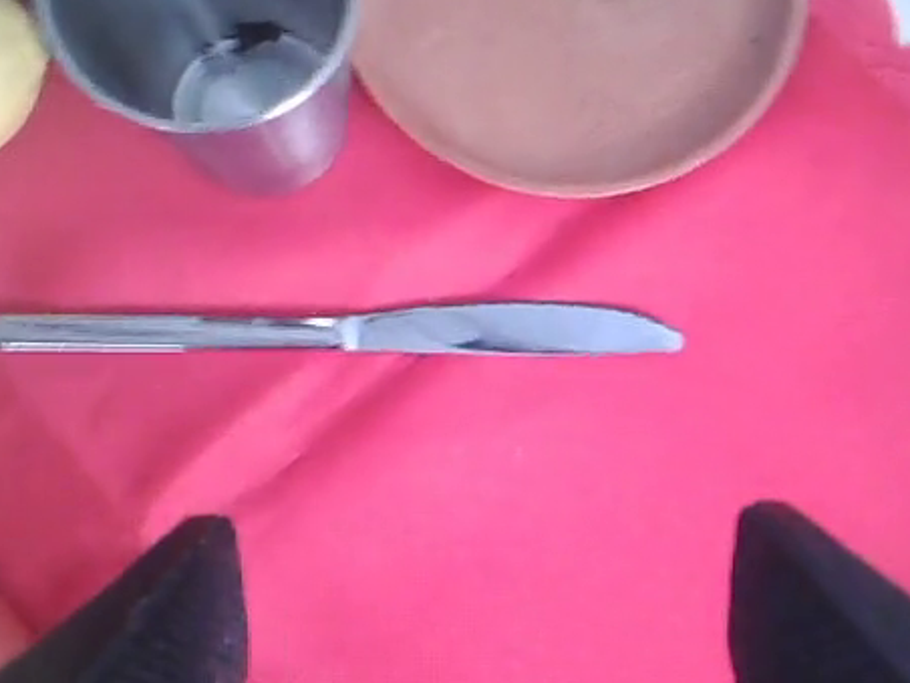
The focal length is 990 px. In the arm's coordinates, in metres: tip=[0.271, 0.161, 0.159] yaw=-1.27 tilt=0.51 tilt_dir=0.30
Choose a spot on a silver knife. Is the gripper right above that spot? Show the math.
Silver knife: at (325, 335)
Going straight down, the gripper lands at: (463, 512)
Gap right in the picture ≈ -0.044 m
Gap up in the picture ≈ 0.053 m
Picture right, in the arm's axes = (cos(yaw), sin(yaw)) = (cos(-1.27), sin(-1.27)) = (0.296, -0.955)
Picture up, in the arm's axes = (-sin(yaw), cos(yaw)) = (0.955, 0.296)
Move = gap right × picture right + gap up × picture up = -0.044 × (0.296, -0.955) + 0.053 × (0.955, 0.296) = (0.038, 0.058) m
Goal = tip + move = (0.271, 0.161) + (0.038, 0.058) = (0.309, 0.219) m
Length of the move = √(0.038² + 0.058²) = 0.069 m
Lined up (within 0.02 m)? 0.069 ≥ 0.02, so no
